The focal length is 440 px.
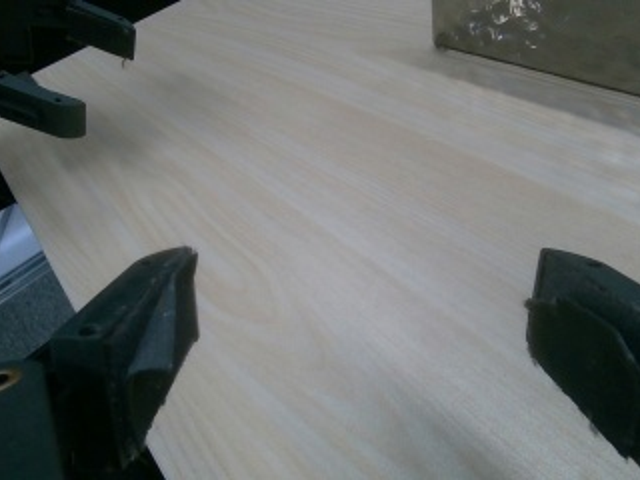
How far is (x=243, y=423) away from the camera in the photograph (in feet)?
0.502

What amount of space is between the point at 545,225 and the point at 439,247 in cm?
4.4

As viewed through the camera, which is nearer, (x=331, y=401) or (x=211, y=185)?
(x=331, y=401)

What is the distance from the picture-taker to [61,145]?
0.320 meters

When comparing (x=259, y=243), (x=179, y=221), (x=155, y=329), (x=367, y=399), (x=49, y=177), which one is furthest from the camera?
(x=49, y=177)

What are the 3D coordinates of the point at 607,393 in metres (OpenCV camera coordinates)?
(0.050, 0.026, 0.074)

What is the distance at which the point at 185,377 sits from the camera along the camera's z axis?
170 mm

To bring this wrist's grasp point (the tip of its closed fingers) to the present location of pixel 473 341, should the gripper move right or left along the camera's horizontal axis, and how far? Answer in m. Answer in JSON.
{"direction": "right", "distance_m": 0.045}

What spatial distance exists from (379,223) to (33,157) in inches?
10.61

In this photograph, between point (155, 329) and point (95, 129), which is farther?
point (95, 129)

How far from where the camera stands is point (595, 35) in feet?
0.693

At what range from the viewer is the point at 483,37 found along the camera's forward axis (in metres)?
0.260

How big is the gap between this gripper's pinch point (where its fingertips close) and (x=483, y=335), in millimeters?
71

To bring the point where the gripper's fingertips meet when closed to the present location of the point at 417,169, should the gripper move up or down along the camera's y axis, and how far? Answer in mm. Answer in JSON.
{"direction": "up", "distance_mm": 42}

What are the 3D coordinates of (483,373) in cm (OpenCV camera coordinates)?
(5.5, 4.5, 14.6)

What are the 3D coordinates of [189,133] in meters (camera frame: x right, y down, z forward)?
(-0.088, -0.072, 0.293)

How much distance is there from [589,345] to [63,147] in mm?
348

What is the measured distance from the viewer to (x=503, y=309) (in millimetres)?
160

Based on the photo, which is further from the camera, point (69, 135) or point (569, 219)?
point (69, 135)

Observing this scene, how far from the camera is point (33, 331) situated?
1.204 meters

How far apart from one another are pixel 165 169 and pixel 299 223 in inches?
4.30

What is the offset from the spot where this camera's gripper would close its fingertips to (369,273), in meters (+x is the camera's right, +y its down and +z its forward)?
(0.011, 0.007, 0.072)

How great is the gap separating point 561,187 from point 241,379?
0.520 ft

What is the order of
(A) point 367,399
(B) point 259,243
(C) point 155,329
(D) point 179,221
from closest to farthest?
(C) point 155,329
(A) point 367,399
(B) point 259,243
(D) point 179,221

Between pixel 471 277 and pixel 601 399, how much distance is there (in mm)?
97

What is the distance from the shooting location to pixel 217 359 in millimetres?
172

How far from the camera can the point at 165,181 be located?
26.1 cm
